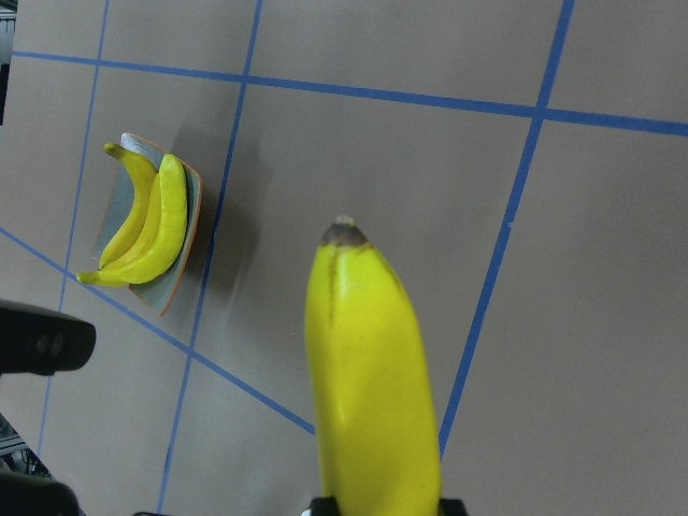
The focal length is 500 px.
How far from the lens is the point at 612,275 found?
0.413m

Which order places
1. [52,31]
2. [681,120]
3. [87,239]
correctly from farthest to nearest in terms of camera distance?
[52,31]
[87,239]
[681,120]

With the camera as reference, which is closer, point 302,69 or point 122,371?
point 302,69

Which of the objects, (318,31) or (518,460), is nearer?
(518,460)

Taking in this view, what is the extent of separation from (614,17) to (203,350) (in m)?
0.629

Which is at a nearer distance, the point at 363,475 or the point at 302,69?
the point at 363,475

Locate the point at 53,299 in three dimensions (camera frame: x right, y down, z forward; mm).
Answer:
(-584, 87, 993)

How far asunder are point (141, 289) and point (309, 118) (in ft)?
1.141

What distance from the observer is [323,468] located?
0.493ft

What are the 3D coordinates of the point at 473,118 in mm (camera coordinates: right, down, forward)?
(126, -135, 485)

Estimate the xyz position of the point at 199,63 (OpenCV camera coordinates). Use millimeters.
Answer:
(-214, -284, 732)

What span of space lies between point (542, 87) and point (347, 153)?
218 millimetres

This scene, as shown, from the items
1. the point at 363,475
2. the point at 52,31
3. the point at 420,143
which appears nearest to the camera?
the point at 363,475

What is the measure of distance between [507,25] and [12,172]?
1.118m

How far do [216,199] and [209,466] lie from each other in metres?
0.383

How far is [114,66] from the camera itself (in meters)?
0.870

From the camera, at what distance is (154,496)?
0.791 metres

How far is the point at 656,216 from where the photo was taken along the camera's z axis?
0.395 m

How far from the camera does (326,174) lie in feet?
1.940

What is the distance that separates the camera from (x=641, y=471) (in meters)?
0.399

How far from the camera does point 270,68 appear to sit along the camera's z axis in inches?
25.50

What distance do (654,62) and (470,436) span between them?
0.366 meters

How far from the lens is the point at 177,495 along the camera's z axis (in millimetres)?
756
